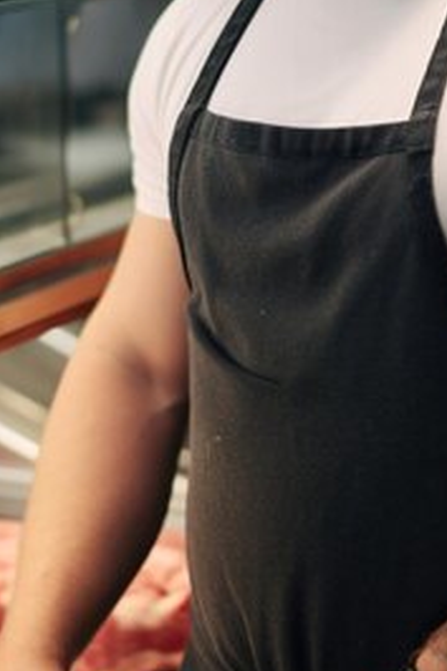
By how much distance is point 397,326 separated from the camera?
209 centimetres

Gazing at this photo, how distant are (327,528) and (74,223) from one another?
1021 millimetres

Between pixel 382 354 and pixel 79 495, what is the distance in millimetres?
494

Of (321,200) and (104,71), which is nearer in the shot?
(321,200)

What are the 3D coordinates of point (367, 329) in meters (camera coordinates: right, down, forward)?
(0.13, -0.01, 2.11)

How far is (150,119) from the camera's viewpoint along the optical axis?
2423 millimetres

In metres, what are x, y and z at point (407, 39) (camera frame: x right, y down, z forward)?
(0.18, -0.28, 2.13)

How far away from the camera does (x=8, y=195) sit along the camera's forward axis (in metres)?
3.06

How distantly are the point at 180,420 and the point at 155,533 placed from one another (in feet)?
0.42

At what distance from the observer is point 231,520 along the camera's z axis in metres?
2.27

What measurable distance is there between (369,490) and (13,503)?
1.11 m

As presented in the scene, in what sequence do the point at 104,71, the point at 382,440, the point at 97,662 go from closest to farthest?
the point at 382,440, the point at 97,662, the point at 104,71

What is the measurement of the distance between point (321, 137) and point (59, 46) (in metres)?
1.02

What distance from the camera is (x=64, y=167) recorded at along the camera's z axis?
10.3ft

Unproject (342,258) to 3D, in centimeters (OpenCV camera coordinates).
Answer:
(11, -7, 212)

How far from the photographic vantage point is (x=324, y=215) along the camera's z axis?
2.13 m

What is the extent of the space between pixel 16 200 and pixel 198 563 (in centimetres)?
86

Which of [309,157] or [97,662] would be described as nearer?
[309,157]

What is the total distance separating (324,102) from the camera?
7.12 feet

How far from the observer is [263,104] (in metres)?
2.23

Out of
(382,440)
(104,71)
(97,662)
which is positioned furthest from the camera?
(104,71)

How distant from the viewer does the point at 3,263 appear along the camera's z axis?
9.32 feet

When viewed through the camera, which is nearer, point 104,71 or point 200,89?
point 200,89
